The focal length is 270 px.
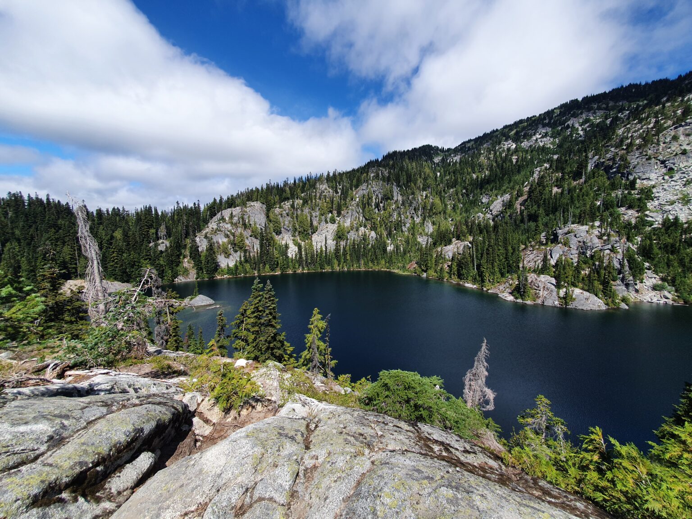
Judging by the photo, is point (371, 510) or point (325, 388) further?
point (325, 388)

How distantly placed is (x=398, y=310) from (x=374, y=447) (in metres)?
65.3

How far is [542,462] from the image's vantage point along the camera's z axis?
6.87 m

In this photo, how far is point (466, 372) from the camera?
38062 millimetres

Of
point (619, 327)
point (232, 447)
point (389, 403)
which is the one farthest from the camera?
point (619, 327)

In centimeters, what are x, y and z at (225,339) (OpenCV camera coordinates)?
(-1723, 1154, 3844)

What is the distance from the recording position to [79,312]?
20984 mm

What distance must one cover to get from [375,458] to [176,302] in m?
12.1

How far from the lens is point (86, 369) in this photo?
10742mm

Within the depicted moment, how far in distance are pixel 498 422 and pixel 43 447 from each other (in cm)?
3526

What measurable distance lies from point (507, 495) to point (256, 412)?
8325 millimetres

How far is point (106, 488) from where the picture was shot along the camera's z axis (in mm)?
5020

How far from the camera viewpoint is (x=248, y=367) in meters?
13.8

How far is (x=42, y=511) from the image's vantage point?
4.00 m

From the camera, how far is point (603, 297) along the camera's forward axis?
260 feet

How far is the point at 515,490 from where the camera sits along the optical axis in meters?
5.14

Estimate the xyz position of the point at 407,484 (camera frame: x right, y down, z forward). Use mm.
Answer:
(1107, 4090, 4859)

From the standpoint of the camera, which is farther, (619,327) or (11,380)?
(619,327)

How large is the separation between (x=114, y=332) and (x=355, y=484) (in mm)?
11829

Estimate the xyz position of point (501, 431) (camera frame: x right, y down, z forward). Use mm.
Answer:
(14329, 15909, 24734)

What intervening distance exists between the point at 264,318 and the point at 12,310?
26861 mm

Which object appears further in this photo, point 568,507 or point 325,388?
point 325,388

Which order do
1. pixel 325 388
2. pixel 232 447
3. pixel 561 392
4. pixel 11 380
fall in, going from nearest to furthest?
pixel 232 447
pixel 11 380
pixel 325 388
pixel 561 392
